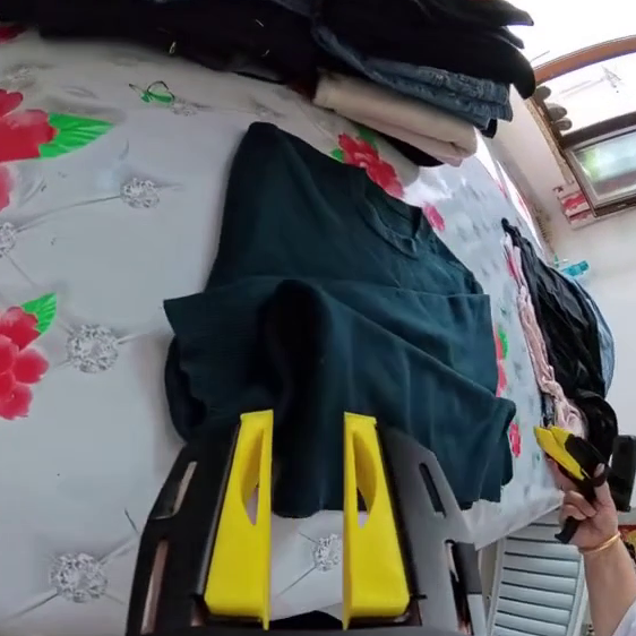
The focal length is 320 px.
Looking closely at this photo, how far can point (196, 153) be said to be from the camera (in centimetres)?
26.4

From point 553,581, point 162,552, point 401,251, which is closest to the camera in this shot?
point 162,552

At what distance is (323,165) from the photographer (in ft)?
1.18

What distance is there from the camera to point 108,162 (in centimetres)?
20.8

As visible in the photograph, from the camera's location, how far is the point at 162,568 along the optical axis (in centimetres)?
5.1

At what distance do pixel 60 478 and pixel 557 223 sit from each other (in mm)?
2611

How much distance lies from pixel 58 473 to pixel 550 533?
2131 millimetres

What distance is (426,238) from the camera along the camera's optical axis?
46.3 cm

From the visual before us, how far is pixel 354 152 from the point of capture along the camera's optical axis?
1.467 ft

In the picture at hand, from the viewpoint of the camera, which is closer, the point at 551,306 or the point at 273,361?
the point at 273,361

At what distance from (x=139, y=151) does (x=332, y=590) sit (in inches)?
15.11

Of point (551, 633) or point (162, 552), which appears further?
point (551, 633)

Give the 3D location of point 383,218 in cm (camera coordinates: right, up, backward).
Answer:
(8.2, 13.0, -40.9)

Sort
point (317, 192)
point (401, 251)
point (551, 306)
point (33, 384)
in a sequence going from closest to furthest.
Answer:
point (33, 384) → point (317, 192) → point (401, 251) → point (551, 306)

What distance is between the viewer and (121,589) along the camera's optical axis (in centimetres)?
10.8

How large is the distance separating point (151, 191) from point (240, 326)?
0.429 ft

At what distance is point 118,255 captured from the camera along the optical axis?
0.19 m

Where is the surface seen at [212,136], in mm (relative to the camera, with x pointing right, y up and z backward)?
(-97, 181, -284)

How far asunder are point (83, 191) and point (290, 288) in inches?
6.61

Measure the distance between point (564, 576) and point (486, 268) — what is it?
1.80 m

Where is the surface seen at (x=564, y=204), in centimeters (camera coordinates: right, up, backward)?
(155.9, 86.0, -171.4)

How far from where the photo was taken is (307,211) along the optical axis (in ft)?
0.98

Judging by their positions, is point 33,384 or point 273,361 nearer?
point 33,384
